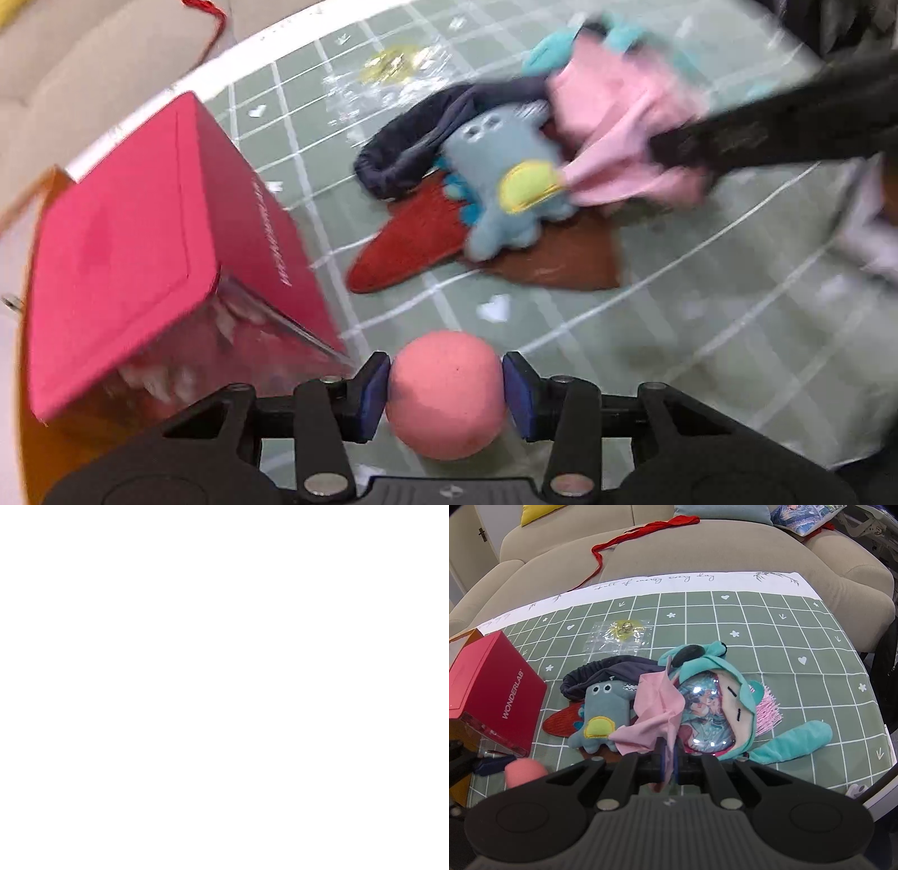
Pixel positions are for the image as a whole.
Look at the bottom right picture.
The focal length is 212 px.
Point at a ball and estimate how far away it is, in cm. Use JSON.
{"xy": [524, 771], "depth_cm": 15.4}
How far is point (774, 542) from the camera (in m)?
0.486
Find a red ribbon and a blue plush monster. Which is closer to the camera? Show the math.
Red ribbon: pixel (645, 530), depth ≈ 54.6 cm
Blue plush monster: pixel (602, 712), depth ≈ 19.1 cm
Depths: 19.1 < 54.6
Answer: blue plush monster
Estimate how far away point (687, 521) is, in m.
0.566
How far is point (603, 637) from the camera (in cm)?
30.7
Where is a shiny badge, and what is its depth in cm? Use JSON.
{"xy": [710, 712], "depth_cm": 17.2}
